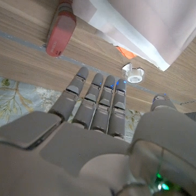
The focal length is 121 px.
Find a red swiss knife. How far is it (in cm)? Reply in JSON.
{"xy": [61, 26], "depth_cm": 19.0}
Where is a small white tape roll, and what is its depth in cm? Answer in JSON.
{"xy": [135, 73], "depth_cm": 33.8}
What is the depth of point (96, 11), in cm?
17.0
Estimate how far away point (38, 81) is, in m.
0.456
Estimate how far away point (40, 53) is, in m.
0.303
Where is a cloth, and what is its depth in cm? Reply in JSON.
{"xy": [150, 24], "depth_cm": 16.2}
